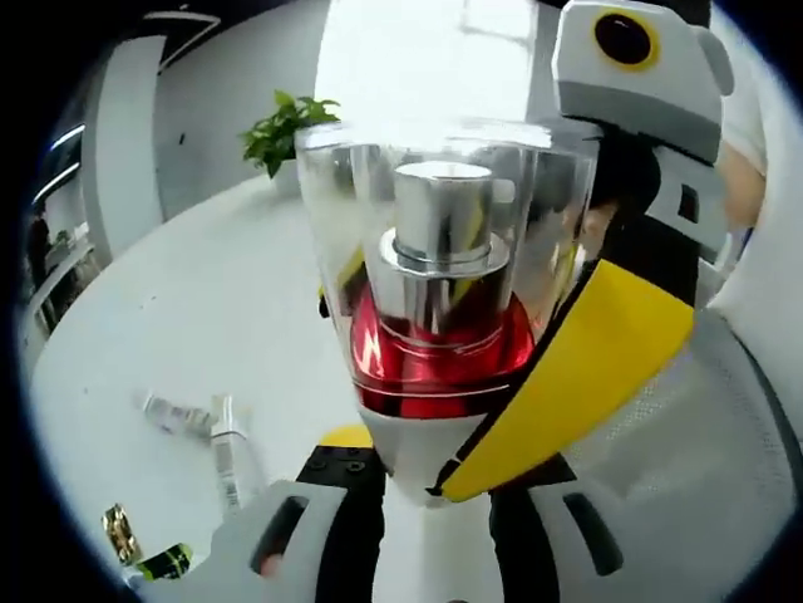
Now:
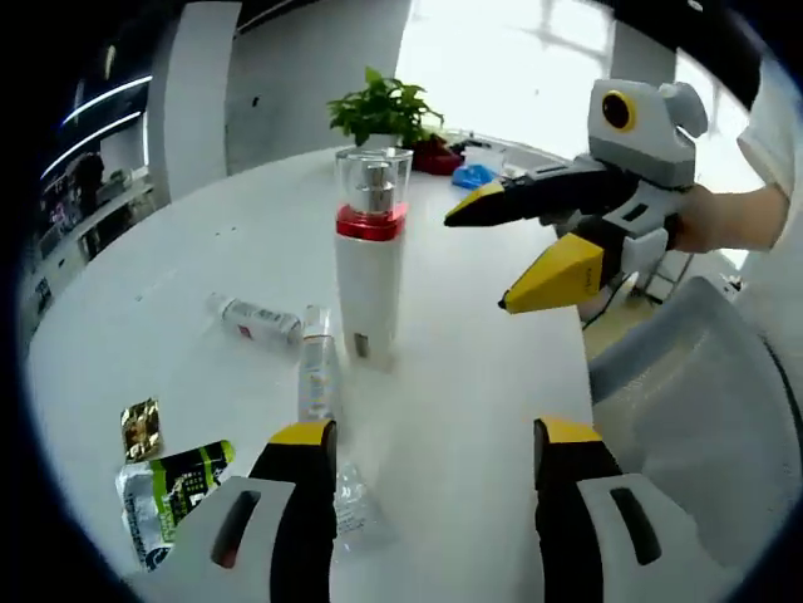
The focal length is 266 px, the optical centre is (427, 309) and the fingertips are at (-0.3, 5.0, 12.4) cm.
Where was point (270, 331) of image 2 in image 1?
[185, 429]
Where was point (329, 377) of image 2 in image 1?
[242, 482]
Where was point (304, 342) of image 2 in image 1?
[213, 442]
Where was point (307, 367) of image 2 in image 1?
[220, 472]
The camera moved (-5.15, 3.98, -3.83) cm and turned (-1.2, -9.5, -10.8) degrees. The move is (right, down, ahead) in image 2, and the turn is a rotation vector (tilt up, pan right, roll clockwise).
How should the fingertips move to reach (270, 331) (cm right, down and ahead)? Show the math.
Same point in image 1: (185, 429)
Lens distortion: too large to triangulate
Estimated depth ≈ 20.3 cm
Right of the camera ≈ -13.7 cm
Down from the camera ≈ 1.9 cm
Offset = (right, down, depth) - fingertips = (-13.7, 1.9, 20.3) - (-0.3, 5.0, 12.4) = (-13.4, -3.1, 7.9) cm
Between the fingers? no
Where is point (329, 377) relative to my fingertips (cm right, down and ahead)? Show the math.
Same point in image 1: (242, 482)
Lens distortion: too large to triangulate
Estimated depth ≈ 17.8 cm
Right of the camera ≈ -7.1 cm
Down from the camera ≈ 4.9 cm
Offset = (right, down, depth) - fingertips = (-7.1, 4.9, 17.8) - (-0.3, 5.0, 12.4) = (-6.8, -0.1, 5.4) cm
Between the fingers? no
